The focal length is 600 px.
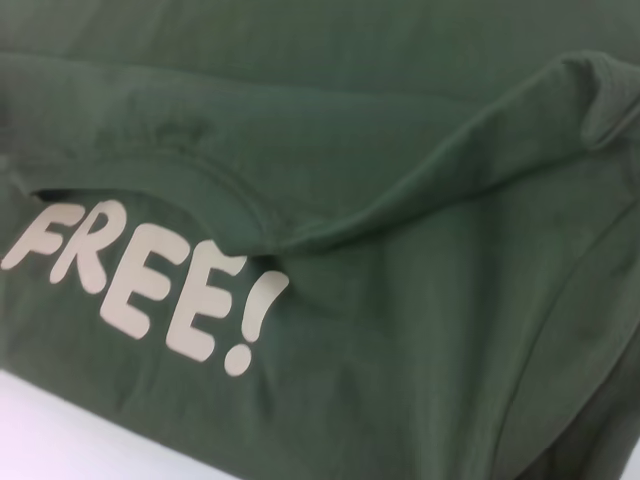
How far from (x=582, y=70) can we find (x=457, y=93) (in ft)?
0.164

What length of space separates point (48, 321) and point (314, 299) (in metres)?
0.155

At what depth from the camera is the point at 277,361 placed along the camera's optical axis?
0.260m

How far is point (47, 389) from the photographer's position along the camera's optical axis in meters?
0.310

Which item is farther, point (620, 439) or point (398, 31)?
point (398, 31)

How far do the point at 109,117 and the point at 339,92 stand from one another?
0.139 meters

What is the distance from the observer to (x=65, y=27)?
40.5 centimetres

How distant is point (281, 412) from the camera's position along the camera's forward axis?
0.250 metres

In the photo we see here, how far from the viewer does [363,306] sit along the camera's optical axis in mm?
254

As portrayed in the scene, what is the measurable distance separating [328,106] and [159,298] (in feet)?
0.409

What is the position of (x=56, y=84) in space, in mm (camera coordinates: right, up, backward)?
(-167, 97, -379)

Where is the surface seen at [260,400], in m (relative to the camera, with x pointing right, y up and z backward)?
(-0.028, -0.067, -0.257)

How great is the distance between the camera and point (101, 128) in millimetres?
346

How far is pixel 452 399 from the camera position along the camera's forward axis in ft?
0.737

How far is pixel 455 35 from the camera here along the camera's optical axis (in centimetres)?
27.4

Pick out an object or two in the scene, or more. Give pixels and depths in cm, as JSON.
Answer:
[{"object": "lettering", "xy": [141, 285], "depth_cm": 30.6}]

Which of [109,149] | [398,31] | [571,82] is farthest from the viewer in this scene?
[109,149]

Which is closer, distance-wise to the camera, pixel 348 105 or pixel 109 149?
pixel 348 105
